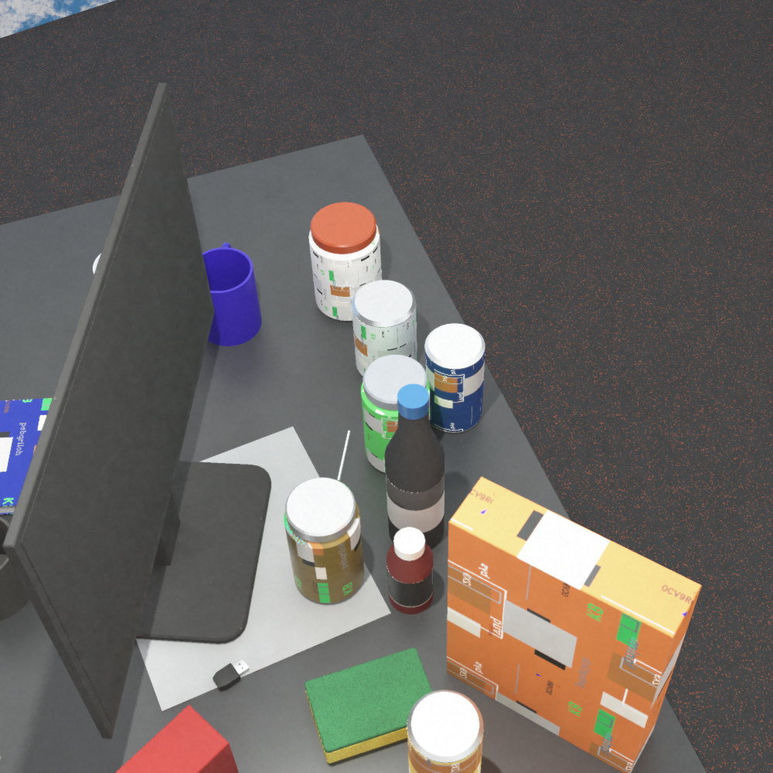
Question: the can at pixel (x=454, y=376), width
Tell me briefly.
Answer: About 6.2 cm.

Question: I'm curious how wide the jar at pixel (x=325, y=539) is. Tell me briefly.
Answer: 7.3 cm, roughly.

Question: What's the camera depth reading for the jar at pixel (x=325, y=539)? Tell me briefly.
Answer: Approximately 115.3 cm.

Question: Tell me: the monitor or the can at pixel (x=454, y=376), which is nearer the camera? Tell me briefly.
Answer: the monitor

